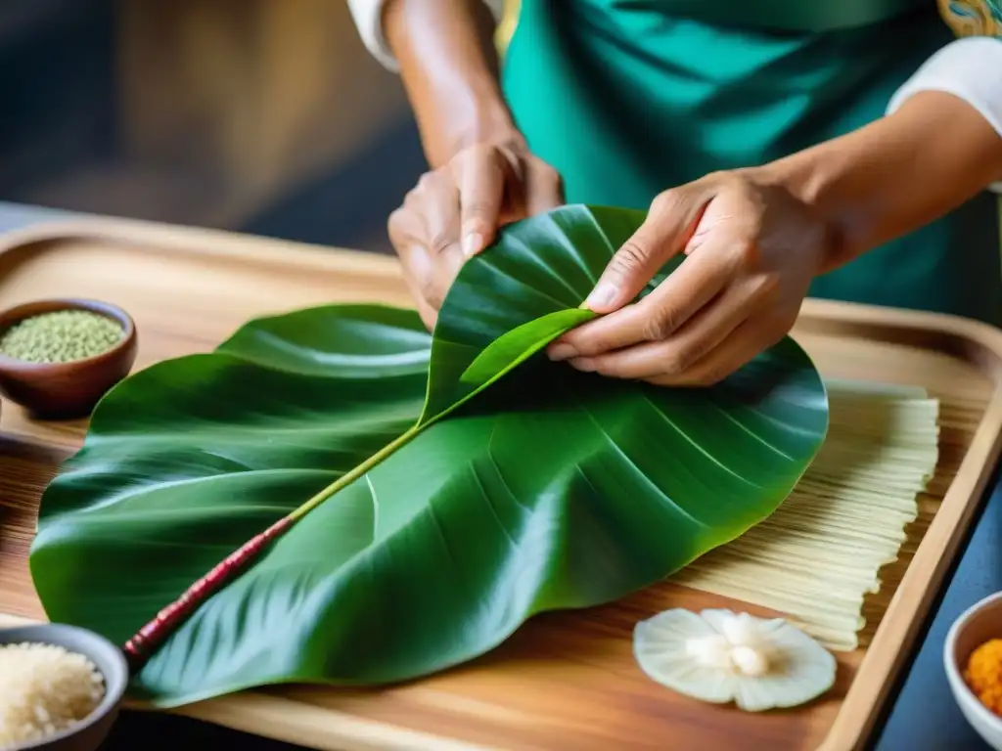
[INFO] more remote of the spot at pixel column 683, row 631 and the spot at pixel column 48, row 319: spot at pixel column 48, row 319
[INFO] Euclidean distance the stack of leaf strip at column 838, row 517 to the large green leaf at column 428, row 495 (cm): 16.9
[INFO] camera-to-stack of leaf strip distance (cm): 77.7
